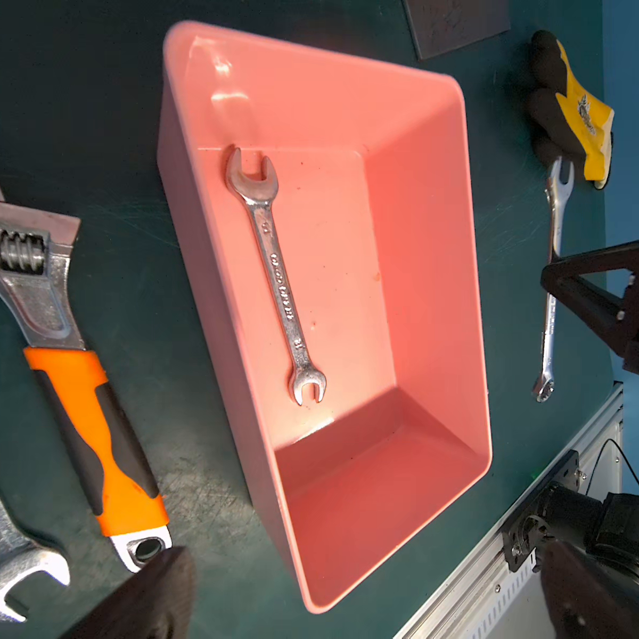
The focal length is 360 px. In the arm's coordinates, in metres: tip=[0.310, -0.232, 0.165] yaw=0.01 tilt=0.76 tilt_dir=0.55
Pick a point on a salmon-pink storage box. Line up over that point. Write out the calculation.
Salmon-pink storage box: at (357, 464)
Where the gripper would land: (265, 447)
Offset right in the picture: about 0.102 m
Offset up in the picture: about -0.065 m
Picture right, in the arm's axes = (cos(yaw), sin(yaw)) = (cos(0.01), sin(0.01)) = (1.000, 0.010)
Picture up, in the arm's axes = (-sin(yaw), cos(yaw)) = (-0.010, 1.000)
Move = offset right * picture right + offset up * picture up = 0.102 * (1.000, 0.010) + (-0.065) * (-0.010, 1.000) = (0.103, -0.064) m
Target = tip + move = (0.310, -0.232) + (0.103, -0.064) = (0.413, -0.296) m
Length of the move = sqrt(0.103^2 + (-0.064)^2) = 0.121 m
Lined up before moving (within 0.02 m)? 0.121 >= 0.02, so no
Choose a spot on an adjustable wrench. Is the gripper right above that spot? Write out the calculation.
Adjustable wrench: at (12, 243)
Where the gripper would land: (265, 447)
Offset right in the picture: about -0.077 m
Offset up in the picture: about 0.080 m
Picture right, in the arm's axes = (cos(yaw), sin(yaw)) = (cos(0.01), sin(0.01)) = (1.000, 0.010)
Picture up, in the arm's axes = (-sin(yaw), cos(yaw)) = (-0.010, 1.000)
Move = offset right * picture right + offset up * picture up = -0.077 * (1.000, 0.010) + 0.080 * (-0.010, 1.000) = (-0.078, 0.079) m
Target = tip + move = (0.310, -0.232) + (-0.078, 0.079) = (0.232, -0.153) m
Length of the move = sqrt((-0.078)^2 + 0.079^2) = 0.111 m
Lined up (within 0.02 m)? 0.111 >= 0.02, so no
